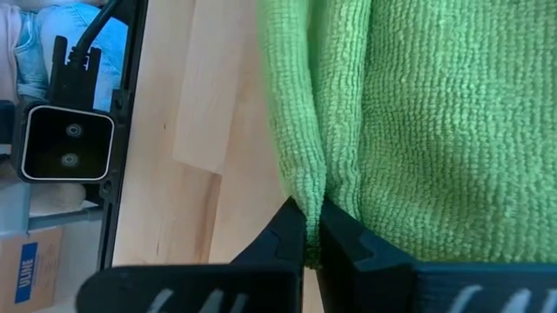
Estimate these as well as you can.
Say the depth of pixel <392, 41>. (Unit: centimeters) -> 9.2 cm
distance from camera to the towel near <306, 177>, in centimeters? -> 9.1 cm
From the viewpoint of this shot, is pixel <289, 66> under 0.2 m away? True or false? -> true
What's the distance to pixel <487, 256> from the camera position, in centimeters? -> 7.7 cm
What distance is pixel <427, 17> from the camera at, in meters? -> 0.086 m
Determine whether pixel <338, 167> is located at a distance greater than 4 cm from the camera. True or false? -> true
